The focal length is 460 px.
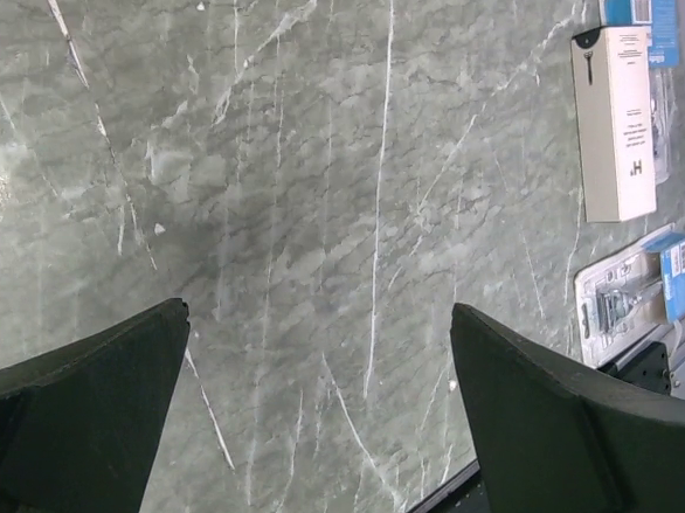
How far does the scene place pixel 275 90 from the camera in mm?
267

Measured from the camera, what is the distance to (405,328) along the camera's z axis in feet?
1.08

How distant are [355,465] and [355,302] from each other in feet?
0.37

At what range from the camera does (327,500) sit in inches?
11.94

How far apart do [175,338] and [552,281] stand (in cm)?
36.4

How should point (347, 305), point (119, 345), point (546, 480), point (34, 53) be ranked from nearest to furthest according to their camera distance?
point (546, 480), point (119, 345), point (34, 53), point (347, 305)

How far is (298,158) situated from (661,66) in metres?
0.40

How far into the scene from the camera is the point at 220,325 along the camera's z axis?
0.850 feet

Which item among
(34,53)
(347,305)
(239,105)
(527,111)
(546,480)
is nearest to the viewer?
(546,480)

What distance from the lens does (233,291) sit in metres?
0.26

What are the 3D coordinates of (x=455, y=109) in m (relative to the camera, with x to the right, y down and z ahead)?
(0.084, -0.110, 0.341)

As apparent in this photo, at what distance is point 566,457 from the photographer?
2.94 inches

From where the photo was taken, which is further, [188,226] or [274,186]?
[274,186]

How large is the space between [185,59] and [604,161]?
1.170 ft

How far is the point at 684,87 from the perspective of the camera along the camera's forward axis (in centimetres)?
51.6

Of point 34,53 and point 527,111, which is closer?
point 34,53

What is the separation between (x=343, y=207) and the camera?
0.30 meters

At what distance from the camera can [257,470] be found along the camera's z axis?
0.28m

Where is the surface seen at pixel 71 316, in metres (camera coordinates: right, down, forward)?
(-0.133, 0.029, 0.220)

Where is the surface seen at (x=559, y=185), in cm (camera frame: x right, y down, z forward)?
(19.4, -6.4, 40.9)

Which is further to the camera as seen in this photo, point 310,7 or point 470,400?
point 310,7

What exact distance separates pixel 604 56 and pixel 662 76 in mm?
162

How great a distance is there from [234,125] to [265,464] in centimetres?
20.3
